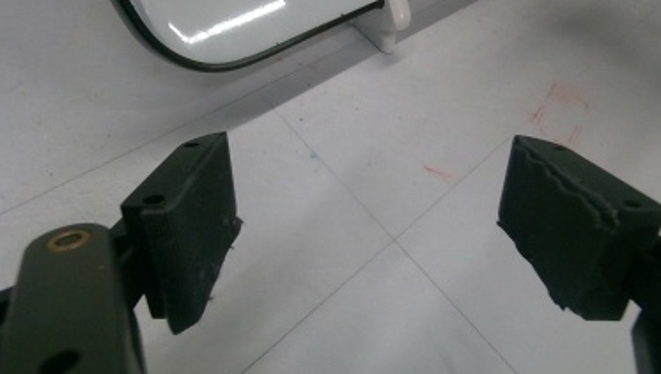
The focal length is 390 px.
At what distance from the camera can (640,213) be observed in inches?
2.70

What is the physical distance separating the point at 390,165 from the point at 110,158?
11.5 cm

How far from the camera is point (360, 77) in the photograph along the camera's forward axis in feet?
0.649

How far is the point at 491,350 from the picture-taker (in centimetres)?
14.1

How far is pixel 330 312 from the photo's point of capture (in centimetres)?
13.8

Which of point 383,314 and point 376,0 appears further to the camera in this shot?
point 376,0

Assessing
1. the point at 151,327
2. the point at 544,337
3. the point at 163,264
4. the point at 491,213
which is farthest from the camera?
the point at 491,213

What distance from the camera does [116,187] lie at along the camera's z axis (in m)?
0.147

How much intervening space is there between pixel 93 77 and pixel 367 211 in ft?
0.427

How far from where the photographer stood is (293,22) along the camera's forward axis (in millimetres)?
161

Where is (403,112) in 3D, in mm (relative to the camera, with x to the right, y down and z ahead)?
(36, -37, 192)

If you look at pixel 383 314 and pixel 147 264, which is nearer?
pixel 147 264

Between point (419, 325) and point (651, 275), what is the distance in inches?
3.33

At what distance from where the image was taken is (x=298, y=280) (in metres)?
0.142

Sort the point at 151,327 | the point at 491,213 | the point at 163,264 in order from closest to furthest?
1. the point at 163,264
2. the point at 151,327
3. the point at 491,213

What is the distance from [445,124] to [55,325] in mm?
176

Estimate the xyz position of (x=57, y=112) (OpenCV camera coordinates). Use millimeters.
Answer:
(-109, -30, 157)

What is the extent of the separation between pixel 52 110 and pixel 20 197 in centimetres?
3.9

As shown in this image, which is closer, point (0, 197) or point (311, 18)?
point (0, 197)

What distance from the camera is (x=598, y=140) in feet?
0.687

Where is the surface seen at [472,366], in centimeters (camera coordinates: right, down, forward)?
(5.2, 6.6, 13.7)

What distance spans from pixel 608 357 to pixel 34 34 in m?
0.278

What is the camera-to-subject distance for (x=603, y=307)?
0.250ft
